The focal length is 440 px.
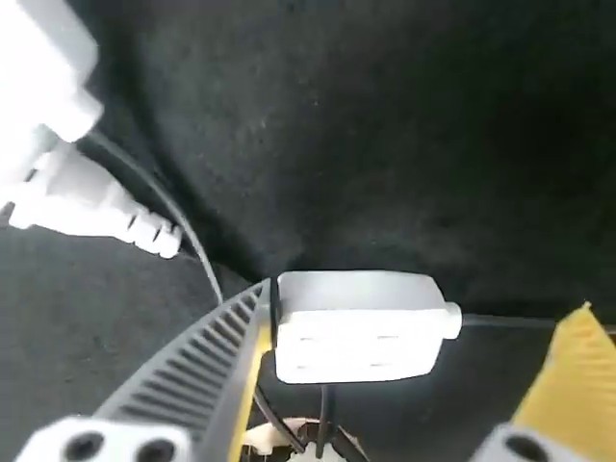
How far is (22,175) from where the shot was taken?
0.319 feet

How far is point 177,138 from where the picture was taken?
0.115 metres

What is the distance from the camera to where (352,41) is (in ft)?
0.328

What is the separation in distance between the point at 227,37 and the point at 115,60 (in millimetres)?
27

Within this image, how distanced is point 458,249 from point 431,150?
1.42 inches

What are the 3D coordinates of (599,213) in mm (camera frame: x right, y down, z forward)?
(86, -4, 126)

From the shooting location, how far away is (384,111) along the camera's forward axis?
0.359 feet

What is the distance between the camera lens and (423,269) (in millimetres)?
139

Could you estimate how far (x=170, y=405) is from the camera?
0.082 metres

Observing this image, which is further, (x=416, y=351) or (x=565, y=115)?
(x=416, y=351)

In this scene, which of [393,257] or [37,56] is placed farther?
[393,257]

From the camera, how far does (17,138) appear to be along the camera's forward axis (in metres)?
0.095

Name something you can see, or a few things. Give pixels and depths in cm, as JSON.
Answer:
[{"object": "plug", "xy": [92, 207], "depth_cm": 11.0}, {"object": "white outlet socket", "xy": [356, 324], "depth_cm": 12.2}]

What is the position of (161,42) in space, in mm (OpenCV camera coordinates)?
(-31, -42, 101)

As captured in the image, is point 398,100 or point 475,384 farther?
point 475,384

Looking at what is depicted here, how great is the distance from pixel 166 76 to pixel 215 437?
0.080 metres

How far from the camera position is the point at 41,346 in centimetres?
16.8

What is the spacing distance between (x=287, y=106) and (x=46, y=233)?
8.5cm
